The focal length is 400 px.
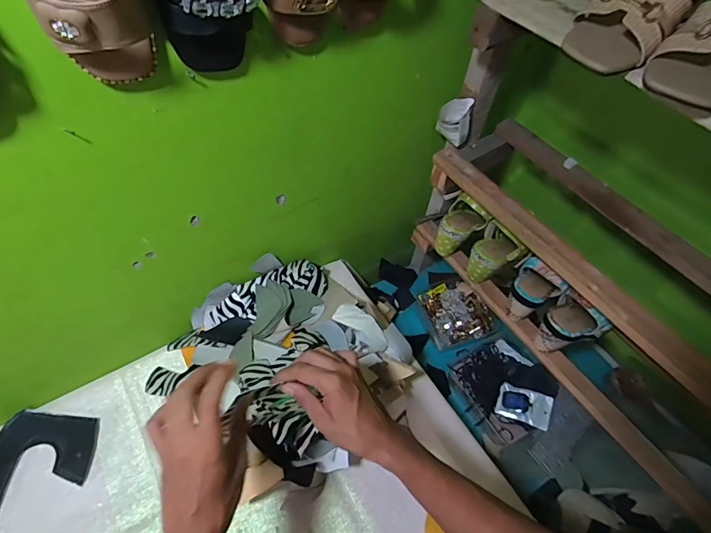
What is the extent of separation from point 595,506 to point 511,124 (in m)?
0.74

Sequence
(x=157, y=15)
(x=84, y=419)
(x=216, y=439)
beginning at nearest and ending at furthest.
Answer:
(x=216, y=439) < (x=157, y=15) < (x=84, y=419)

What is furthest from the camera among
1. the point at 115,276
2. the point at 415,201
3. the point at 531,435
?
the point at 415,201

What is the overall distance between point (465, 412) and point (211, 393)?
2.314ft

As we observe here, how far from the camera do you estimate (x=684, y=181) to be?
2.180 feet

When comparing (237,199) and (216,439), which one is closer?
(216,439)

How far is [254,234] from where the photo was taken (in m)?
0.73

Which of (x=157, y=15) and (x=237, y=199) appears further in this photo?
(x=237, y=199)

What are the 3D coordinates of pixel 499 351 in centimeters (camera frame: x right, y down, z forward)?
(33.0, 19.3, 96.4)

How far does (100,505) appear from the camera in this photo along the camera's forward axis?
0.66m

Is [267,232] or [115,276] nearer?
[115,276]

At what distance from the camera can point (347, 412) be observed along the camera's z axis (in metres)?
0.41

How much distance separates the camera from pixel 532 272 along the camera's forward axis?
728 mm

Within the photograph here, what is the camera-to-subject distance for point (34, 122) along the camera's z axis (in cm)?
38.9

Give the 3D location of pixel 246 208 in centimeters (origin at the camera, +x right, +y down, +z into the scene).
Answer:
(-18.9, -10.1, 68.2)

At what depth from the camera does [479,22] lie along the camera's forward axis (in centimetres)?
54.2

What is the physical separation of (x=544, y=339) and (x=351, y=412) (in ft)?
1.43

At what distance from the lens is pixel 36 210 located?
1.554 ft

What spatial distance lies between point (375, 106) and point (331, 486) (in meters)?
0.67

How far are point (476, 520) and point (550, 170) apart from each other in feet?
1.95

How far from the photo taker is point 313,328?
2.508 ft

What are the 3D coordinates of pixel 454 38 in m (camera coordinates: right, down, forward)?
(0.153, -0.358, 0.632)

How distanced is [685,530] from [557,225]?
2.040ft
